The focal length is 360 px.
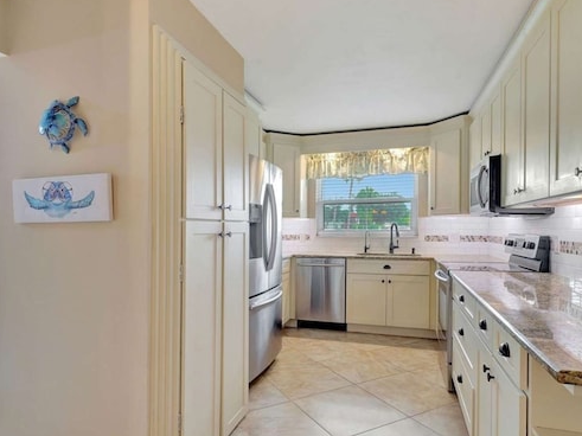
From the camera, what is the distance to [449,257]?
12.7 ft

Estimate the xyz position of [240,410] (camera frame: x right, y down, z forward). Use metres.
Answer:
(-0.33, 1.23, 2.25)

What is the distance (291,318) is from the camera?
14.4 feet

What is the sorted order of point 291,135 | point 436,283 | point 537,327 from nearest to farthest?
1. point 537,327
2. point 436,283
3. point 291,135

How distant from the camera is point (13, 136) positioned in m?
1.76

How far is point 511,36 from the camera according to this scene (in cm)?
226

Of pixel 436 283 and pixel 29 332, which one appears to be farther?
pixel 436 283

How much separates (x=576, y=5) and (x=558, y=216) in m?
1.35

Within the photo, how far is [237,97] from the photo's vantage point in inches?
89.9

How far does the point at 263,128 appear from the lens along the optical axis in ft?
14.5

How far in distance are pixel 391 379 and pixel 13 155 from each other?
2974mm

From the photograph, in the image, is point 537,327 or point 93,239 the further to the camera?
point 93,239

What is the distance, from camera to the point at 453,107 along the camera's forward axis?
11.9ft

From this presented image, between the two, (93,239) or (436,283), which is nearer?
(93,239)

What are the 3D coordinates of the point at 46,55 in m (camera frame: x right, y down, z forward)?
(-1.19, -0.79, 1.73)

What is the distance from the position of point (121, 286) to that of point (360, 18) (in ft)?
6.29

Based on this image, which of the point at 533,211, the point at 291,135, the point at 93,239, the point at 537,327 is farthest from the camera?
the point at 291,135

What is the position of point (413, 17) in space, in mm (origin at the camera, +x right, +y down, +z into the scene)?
(690, -1138, 2076)

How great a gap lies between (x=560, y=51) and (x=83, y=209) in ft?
7.46

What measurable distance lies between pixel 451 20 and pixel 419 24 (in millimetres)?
175

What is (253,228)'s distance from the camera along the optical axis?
268 centimetres

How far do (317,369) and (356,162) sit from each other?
104 inches

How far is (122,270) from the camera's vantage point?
158 cm
